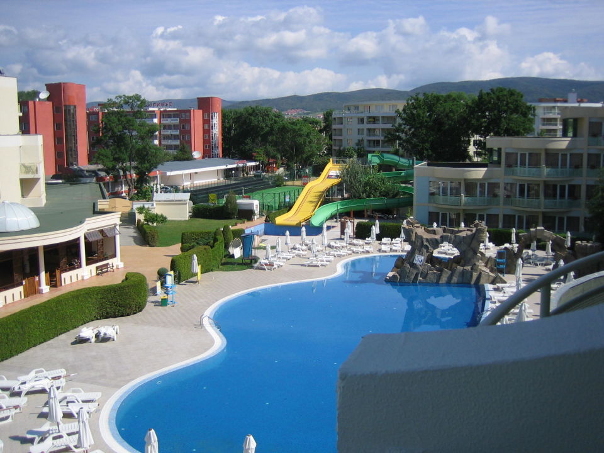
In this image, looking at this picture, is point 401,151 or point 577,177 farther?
point 401,151

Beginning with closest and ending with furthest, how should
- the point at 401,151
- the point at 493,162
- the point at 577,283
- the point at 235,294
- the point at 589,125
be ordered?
the point at 577,283 → the point at 235,294 → the point at 589,125 → the point at 493,162 → the point at 401,151

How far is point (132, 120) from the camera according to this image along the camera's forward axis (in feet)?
174

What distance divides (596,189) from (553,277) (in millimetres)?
31958

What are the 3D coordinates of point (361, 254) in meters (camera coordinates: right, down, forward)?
(3.21, 1.51, 32.31)

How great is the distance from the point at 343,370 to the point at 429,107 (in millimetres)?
58619

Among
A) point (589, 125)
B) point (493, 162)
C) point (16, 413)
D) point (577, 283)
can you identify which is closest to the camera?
point (577, 283)

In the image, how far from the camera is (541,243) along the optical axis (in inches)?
1278

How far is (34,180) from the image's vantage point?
29.9m

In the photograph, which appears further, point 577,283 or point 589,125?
point 589,125

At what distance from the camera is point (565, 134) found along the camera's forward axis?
119 feet

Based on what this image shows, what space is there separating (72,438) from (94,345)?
637cm

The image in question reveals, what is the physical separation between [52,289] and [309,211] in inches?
904

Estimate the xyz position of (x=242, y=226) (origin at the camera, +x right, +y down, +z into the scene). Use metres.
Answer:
(-4.15, -0.02, 41.78)

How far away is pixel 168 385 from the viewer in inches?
623

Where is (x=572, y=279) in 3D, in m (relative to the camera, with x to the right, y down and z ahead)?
(8.94, 1.74, 19.83)

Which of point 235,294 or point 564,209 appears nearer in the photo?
point 235,294

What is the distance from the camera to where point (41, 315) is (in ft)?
60.0

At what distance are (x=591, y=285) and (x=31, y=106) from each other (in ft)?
227

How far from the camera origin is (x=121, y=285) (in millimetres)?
21188

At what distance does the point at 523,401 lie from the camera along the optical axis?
2041mm

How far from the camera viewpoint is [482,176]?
37219 mm

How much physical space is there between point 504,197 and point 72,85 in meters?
52.2
